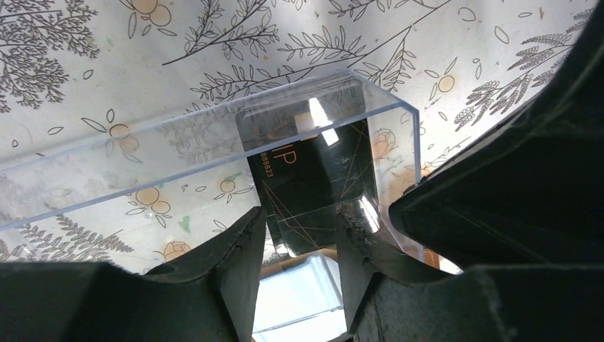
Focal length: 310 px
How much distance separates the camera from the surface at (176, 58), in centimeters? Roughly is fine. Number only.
14
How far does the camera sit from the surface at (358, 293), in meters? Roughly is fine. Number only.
0.08
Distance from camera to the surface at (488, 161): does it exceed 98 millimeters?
nope
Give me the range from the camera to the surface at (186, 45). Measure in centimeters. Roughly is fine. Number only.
13
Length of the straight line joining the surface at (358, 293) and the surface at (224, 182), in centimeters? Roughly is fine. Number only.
11
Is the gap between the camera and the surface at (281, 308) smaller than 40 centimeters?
yep
